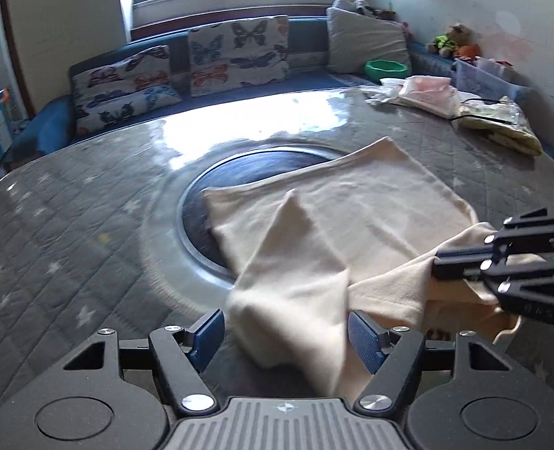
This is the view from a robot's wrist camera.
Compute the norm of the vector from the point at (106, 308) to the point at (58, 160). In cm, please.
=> Roughly 42.6 cm.
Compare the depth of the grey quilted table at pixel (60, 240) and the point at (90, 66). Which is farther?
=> The point at (90, 66), it's more distant.
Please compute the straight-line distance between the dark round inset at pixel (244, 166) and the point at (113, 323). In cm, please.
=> Somewhere around 26.6 cm.
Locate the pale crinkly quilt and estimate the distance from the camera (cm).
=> There isn't a pale crinkly quilt in this view.
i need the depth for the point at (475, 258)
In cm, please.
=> It's about 18.6 cm away.
